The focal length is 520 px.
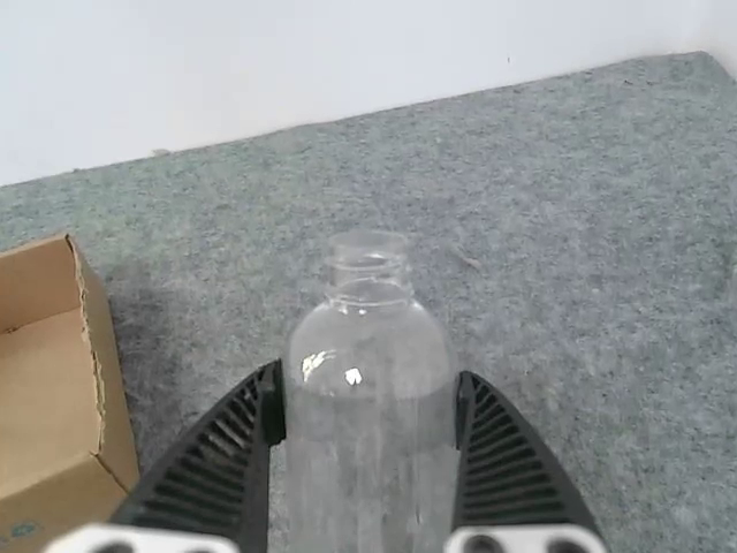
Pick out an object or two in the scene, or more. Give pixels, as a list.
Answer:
- open bottle [366,347]

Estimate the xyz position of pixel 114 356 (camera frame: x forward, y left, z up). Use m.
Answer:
(0.293, 0.149, -0.044)

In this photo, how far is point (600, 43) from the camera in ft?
1.735

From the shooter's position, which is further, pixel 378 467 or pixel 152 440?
pixel 152 440

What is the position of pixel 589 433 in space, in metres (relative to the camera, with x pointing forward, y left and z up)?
(0.255, -0.103, -0.076)

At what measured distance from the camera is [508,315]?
0.312 meters

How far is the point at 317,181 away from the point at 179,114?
14.0cm

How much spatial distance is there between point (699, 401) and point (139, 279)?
13.41 inches

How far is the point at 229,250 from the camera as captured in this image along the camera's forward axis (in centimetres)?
36.6

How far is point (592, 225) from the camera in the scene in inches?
14.44

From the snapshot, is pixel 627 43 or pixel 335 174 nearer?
pixel 335 174

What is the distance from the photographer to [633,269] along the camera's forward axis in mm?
334

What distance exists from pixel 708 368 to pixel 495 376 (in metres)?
0.113

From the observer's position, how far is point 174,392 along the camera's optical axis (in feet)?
0.933

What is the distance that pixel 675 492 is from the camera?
9.21 inches

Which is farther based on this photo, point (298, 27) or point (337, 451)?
point (298, 27)

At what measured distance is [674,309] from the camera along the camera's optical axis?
12.15 inches

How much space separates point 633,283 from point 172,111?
1.269 ft
